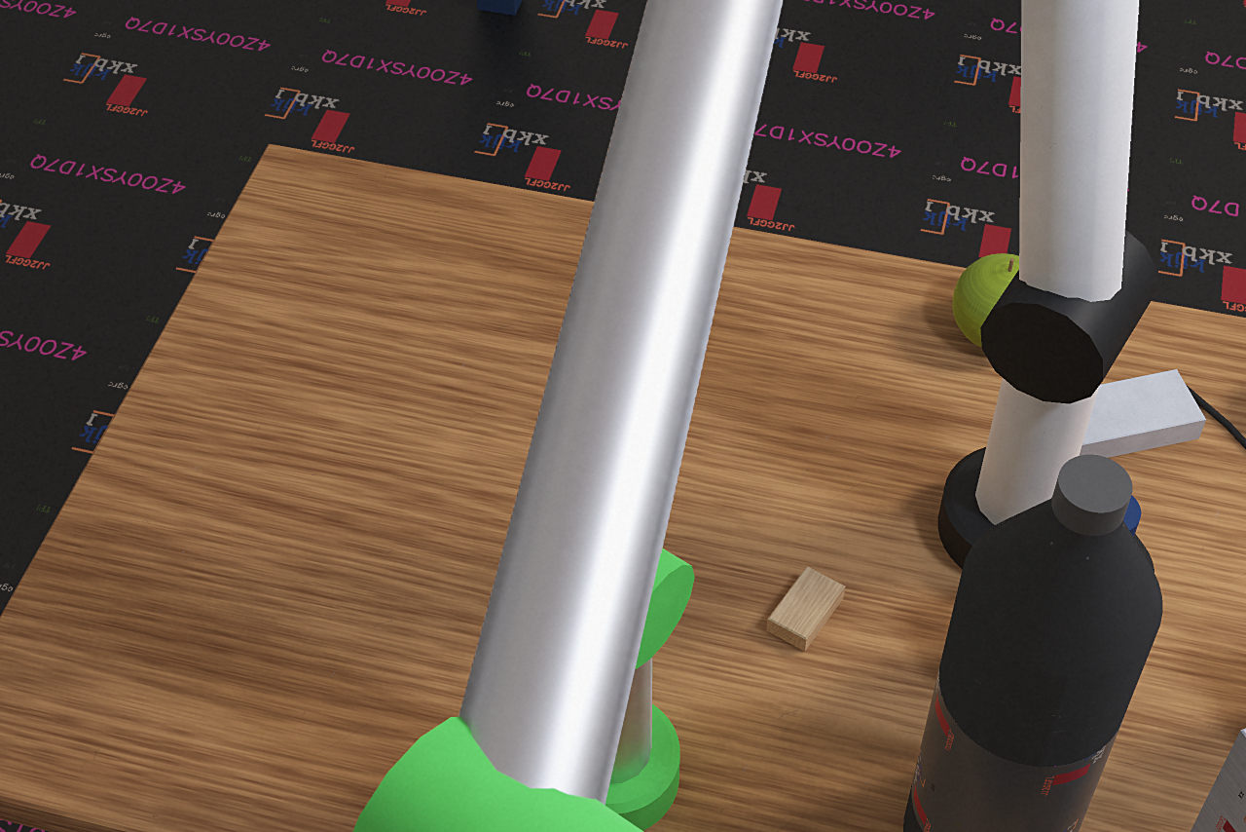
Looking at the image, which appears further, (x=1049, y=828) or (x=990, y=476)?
(x=990, y=476)

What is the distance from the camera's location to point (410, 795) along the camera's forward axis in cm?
45.6

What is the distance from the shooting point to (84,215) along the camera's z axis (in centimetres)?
244.8

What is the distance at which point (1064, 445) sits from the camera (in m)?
1.012

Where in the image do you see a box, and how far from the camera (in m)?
(1142, 415), 1.148 m

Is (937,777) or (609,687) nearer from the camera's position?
(609,687)

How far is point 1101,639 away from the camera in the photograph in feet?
2.544

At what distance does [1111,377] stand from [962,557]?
0.631 ft

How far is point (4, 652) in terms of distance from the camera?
1067 millimetres

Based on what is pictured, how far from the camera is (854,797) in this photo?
100.4 centimetres

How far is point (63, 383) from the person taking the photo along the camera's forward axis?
2260 millimetres

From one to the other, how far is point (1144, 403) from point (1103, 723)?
379mm

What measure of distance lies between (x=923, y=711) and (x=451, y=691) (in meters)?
0.268

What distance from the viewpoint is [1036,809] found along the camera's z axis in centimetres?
87.3

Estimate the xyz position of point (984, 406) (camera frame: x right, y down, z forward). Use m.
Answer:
(0.233, -0.006, 1.180)

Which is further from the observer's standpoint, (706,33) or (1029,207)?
(1029,207)

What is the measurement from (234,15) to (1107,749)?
215.9 centimetres

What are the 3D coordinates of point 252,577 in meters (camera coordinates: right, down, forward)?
(-0.222, 0.097, 1.100)

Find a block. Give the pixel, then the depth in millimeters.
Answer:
(805, 608), 1066 millimeters
